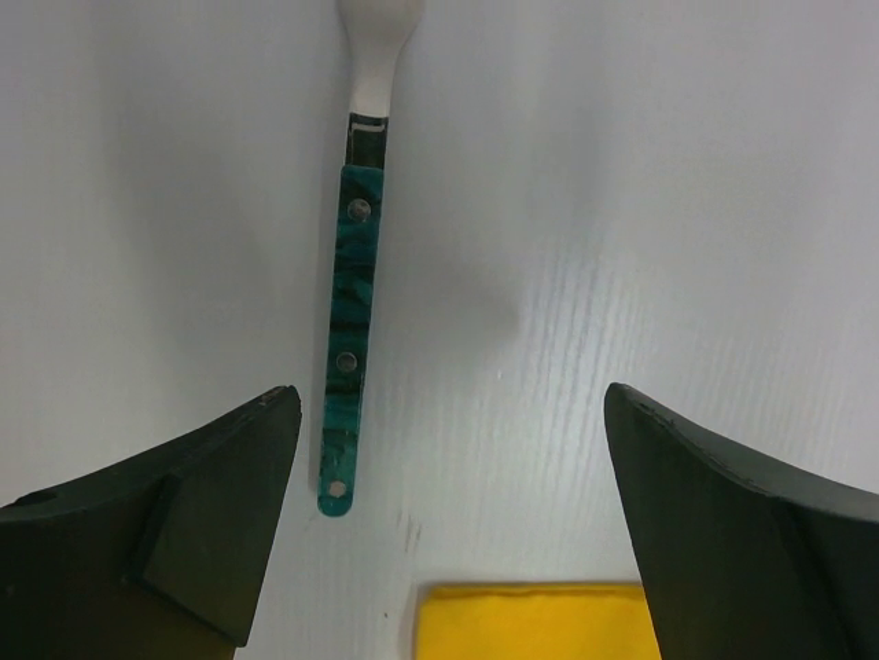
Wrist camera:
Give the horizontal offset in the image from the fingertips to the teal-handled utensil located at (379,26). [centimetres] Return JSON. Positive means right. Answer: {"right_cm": -2.1}
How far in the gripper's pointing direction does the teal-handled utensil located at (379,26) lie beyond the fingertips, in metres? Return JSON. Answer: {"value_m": 0.081}
